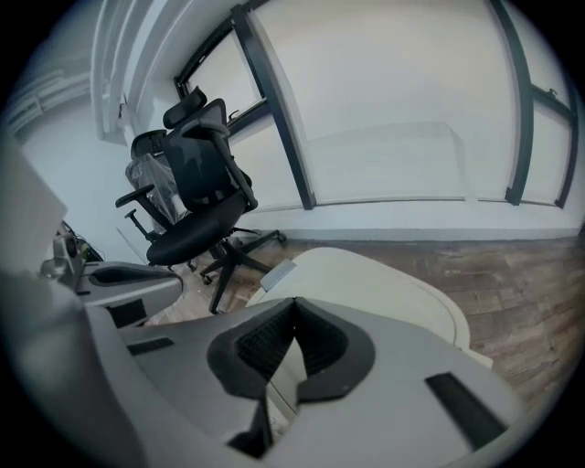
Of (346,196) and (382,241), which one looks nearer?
(382,241)

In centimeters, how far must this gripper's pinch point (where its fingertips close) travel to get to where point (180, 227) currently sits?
71.6

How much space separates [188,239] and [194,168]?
549 millimetres

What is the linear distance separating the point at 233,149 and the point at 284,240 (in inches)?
37.29

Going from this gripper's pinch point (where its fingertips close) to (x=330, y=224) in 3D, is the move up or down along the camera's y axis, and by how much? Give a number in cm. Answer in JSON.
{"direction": "up", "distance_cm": 8.5}

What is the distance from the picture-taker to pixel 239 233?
1.244 meters

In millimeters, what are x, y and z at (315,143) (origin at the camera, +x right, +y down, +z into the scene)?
(152, -582, 845)

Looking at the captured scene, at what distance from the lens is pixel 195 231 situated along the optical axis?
16.30 inches

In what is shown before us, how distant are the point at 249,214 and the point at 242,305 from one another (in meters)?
1.004

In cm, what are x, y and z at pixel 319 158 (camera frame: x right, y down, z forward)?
(18.3, -49.9, 89.9)

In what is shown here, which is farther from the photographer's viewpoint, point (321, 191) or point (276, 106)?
point (321, 191)

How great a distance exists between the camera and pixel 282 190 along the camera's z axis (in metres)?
1.180

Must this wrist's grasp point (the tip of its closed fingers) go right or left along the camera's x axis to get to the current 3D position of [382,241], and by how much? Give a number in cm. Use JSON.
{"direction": "right", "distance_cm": 51.1}

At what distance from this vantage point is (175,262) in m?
0.431

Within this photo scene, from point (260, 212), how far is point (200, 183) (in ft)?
2.340

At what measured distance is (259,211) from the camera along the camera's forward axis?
1.424 m

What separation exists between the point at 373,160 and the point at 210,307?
1.302 m

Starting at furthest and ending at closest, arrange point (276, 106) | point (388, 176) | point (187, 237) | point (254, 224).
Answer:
point (254, 224), point (388, 176), point (276, 106), point (187, 237)

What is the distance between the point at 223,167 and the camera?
0.693m

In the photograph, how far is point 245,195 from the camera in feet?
1.919

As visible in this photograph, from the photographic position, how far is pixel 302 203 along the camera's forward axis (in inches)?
45.89

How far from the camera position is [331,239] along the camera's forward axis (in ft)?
2.835

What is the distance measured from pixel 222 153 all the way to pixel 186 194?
0.524 meters

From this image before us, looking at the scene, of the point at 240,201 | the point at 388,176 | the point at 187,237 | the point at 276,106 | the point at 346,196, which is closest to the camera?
the point at 187,237

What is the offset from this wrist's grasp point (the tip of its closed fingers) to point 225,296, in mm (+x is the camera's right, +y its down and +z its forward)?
(-414, 363, 646)

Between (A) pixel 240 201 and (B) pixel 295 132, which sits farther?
(B) pixel 295 132

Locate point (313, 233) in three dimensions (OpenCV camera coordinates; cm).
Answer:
(12.9, 2.7, 89.9)
